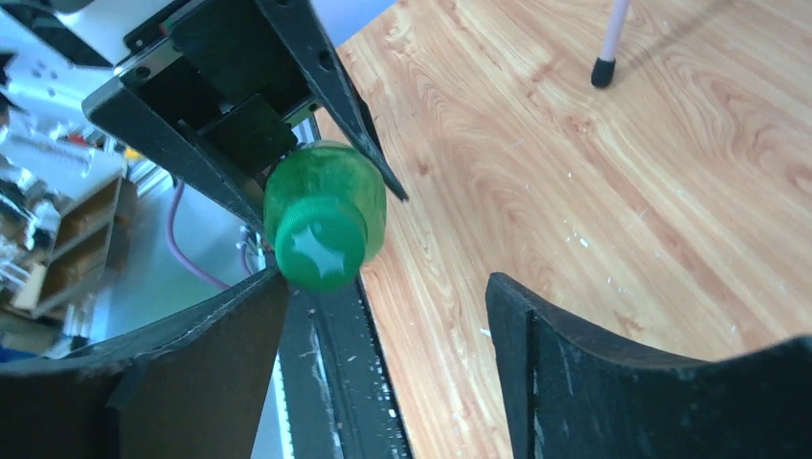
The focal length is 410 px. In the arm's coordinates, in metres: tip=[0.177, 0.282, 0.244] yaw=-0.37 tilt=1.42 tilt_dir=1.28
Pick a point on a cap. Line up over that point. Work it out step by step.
Cap: at (321, 244)
Where the gripper would land: (385, 276)
Error right in the image ≈ -0.007 m
Error up in the image ≈ 0.002 m
Image right, in the arm's axes = (cos(yaw), sin(yaw)) = (cos(-0.37), sin(-0.37)) = (0.932, -0.362)
Image up, in the arm's axes = (-sin(yaw), cos(yaw)) = (0.362, 0.932)
Move = error right × image right + error up × image up = -0.007 × (0.932, -0.362) + 0.002 × (0.362, 0.932) = (-0.006, 0.004) m
New position = tip + move = (0.177, 0.282) + (-0.006, 0.004) = (0.171, 0.286) m
Length of the move = √((-0.006)² + 0.004²) = 0.007 m
Lined up before the move (within 0.02 m)? 0.007 < 0.02, so yes
